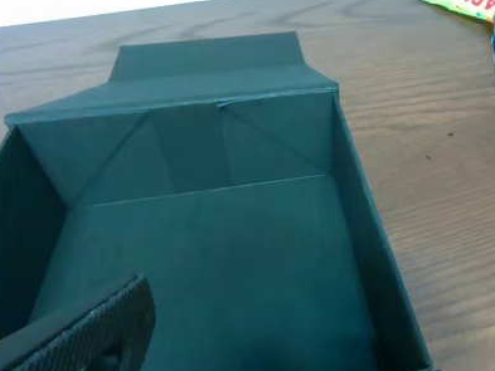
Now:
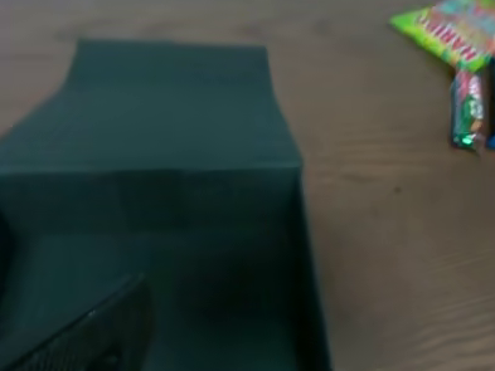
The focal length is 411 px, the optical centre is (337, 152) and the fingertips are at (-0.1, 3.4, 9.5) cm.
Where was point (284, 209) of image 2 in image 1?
[327, 142]
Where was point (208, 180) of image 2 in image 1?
[244, 114]
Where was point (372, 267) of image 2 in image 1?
[432, 205]
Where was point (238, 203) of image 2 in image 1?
[279, 142]
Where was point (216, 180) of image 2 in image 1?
[252, 113]
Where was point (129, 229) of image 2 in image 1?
[174, 187]
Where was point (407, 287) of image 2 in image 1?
[475, 221]
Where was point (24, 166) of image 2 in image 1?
[61, 112]
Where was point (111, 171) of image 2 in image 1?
[146, 111]
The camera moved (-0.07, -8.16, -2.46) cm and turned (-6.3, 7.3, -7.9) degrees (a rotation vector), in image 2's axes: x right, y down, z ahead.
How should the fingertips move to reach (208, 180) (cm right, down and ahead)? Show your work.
In image 1: (244, 114)
Lens distortion: small
Without the rotation = (244, 114) rotated by (6.3, -7.3, 7.9) degrees = (195, 49)
Parallax in y = 49 - 180 = -131 px
Pixels from centre = 49 - 152 = -103 px
Depth = (focal length * move down - pixels from centre * move ahead) / parallax = (411 * (-8.16) - (-103) * (-2.46)) / (-131) = (-3353.76 - 253.38) / (-131) = -3607.14 / (-131) = 27.5 cm
Right of the camera = (x - centre x) * depth / focal length = (208 - 337) * 27.5 / 411 = -8.6 cm
Down from the camera = (y - centre y) * depth / focal length = (180 - 152) * 27.5 / 411 = 1.9 cm
From the fingertips = (right, down, depth) - fingertips = (-8.6, 1.9, 27.5) - (-0.1, 3.4, 9.5) = (-8.5, -1.5, 18.0) cm
Between the fingers? no
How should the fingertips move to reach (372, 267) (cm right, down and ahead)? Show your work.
In image 1: (432, 205)
Lens distortion: small
Without the rotation = (432, 205) rotated by (6.3, -7.3, 7.9) degrees = (373, 168)
Parallax in y = 168 - 267 = -99 px
Pixels from centre = 168 - 152 = 16 px
Depth = (focal length * move down - pixels from centre * move ahead) / parallax = (411 * (-8.16) - 16 * (-2.46)) / (-99) = (-3353.76 - (-39.36)) / (-99) = -3314.4 / (-99) = 33.5 cm
Right of the camera = (x - centre x) * depth / focal length = (372 - 337) * 33.5 / 411 = 2.9 cm
Down from the camera = (y - centre y) * depth / focal length = (267 - 152) * 33.5 / 411 = 9.4 cm
From the fingertips = (right, down, depth) - fingertips = (2.9, 9.4, 33.5) - (-0.1, 3.4, 9.5) = (3.0, 6.0, 24.0) cm
Between the fingers? no
